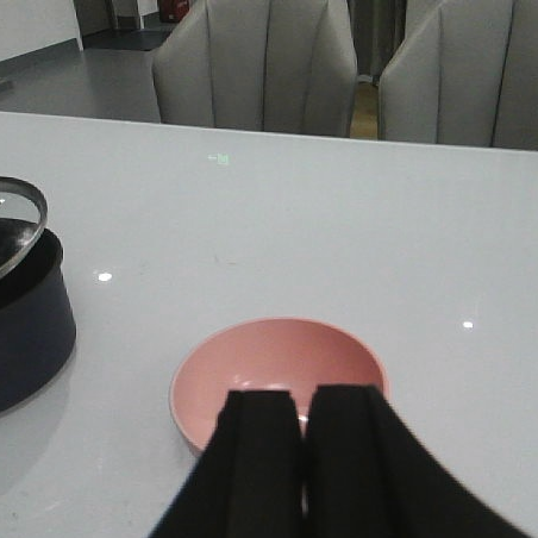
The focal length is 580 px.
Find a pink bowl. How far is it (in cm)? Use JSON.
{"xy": [283, 354], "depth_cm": 42.1}
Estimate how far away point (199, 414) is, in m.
0.380
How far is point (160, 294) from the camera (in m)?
0.554
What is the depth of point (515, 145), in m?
1.226
